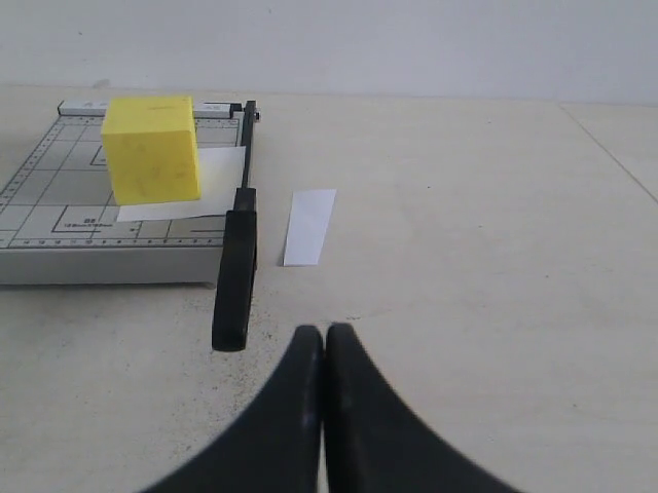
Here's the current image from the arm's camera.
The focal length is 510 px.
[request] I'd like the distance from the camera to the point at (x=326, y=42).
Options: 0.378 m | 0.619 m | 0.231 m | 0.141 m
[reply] 0.619 m
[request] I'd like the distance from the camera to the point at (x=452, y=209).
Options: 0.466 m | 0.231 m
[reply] 0.466 m
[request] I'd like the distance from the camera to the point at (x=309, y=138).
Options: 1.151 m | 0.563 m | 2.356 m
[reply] 0.563 m
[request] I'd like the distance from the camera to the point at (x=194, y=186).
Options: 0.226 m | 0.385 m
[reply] 0.385 m
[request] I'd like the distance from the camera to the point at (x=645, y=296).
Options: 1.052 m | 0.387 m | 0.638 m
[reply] 0.387 m
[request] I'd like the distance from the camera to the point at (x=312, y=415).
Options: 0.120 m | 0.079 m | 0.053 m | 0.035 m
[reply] 0.079 m
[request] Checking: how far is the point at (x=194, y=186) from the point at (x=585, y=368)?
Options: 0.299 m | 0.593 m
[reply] 0.299 m
